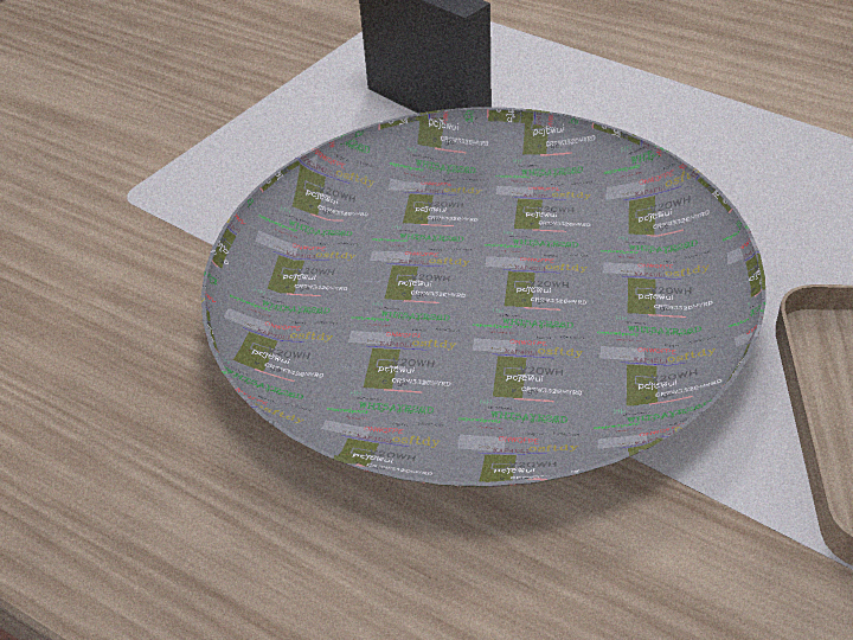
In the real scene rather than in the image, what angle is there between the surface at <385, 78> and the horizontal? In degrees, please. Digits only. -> 90
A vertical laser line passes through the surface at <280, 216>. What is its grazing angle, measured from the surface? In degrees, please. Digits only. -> 62
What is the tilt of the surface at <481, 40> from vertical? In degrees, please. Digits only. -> 0
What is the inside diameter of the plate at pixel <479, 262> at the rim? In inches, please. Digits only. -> 9.8
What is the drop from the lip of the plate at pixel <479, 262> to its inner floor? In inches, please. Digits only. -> 0.7
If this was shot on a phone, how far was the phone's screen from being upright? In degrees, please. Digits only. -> 44
